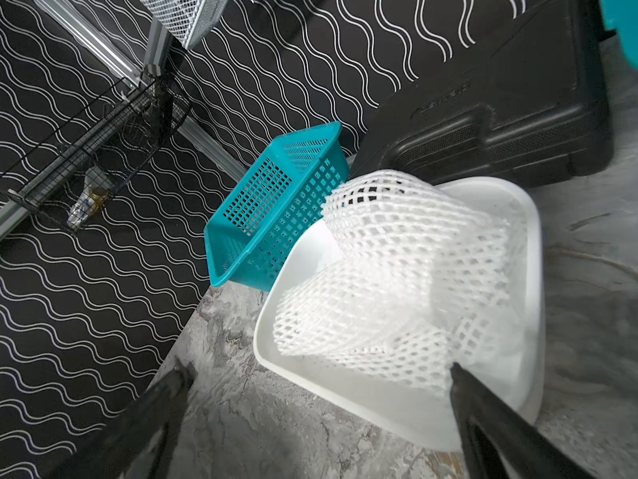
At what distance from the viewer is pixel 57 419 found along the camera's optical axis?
1.777 feet

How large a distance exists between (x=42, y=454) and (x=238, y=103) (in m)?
0.77

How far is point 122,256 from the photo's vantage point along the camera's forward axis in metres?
0.63

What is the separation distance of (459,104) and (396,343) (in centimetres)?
21.5

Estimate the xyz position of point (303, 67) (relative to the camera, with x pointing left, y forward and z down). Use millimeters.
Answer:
(27, 479, -290)

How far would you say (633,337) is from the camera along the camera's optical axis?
0.14 metres

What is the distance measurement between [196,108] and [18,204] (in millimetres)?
408

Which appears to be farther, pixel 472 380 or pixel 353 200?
pixel 353 200

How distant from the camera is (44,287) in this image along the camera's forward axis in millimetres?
544

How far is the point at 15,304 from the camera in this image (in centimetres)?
51.7

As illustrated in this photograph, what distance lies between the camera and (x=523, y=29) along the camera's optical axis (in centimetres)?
25.0

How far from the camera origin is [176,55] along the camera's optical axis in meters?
0.59

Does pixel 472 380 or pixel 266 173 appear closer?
pixel 472 380

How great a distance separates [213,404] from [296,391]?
16.9 centimetres

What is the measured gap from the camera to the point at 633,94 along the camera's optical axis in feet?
0.69

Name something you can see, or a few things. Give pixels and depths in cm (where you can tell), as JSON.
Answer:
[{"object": "loose nets", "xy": [397, 264]}, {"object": "black case", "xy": [487, 103], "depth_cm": 22.6}]

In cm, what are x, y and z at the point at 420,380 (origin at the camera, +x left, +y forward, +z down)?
(-6.5, 17.2, 8.3)

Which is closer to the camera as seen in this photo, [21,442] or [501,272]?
[501,272]
